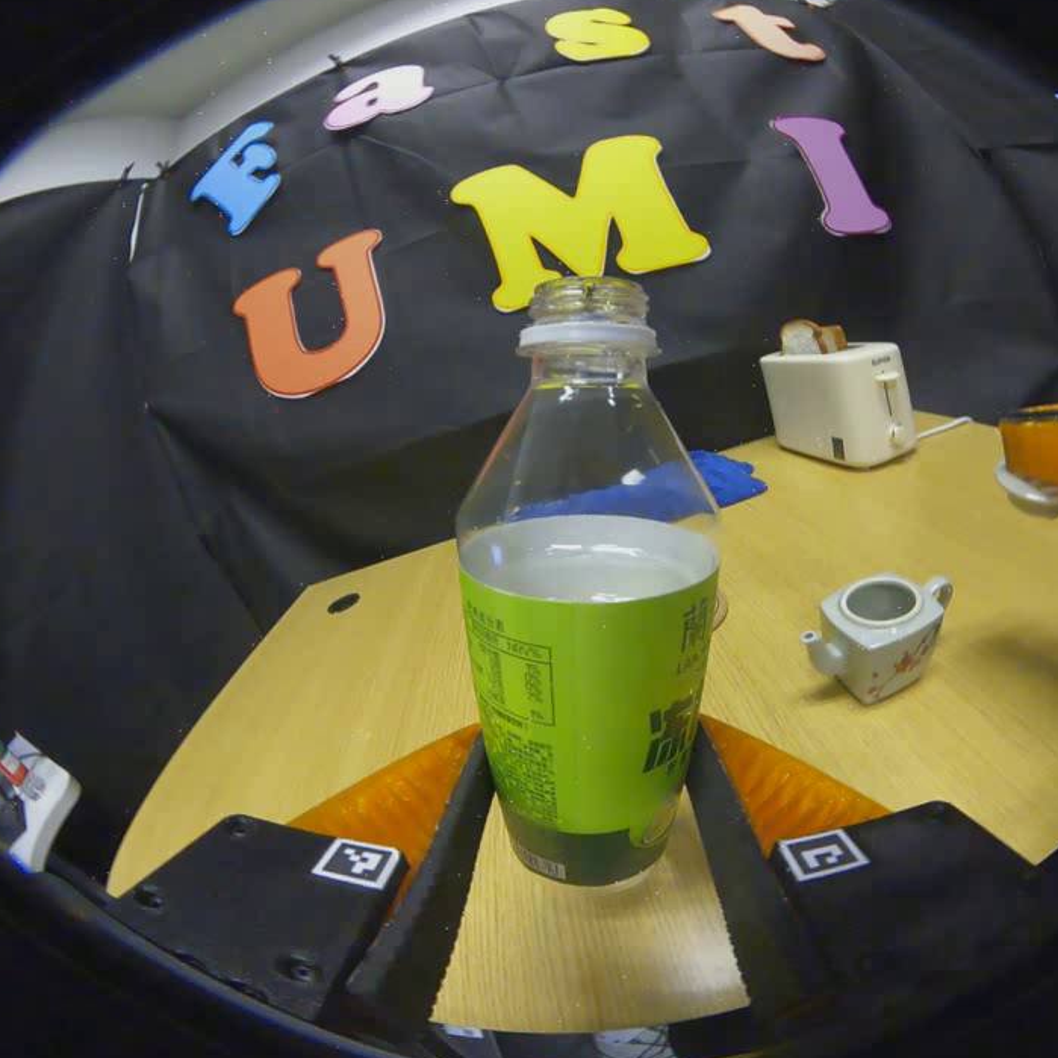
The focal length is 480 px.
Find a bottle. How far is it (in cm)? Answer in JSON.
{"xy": [585, 524], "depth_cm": 8.6}
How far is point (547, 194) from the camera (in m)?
0.562
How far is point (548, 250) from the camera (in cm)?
59.7
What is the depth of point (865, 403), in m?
0.458
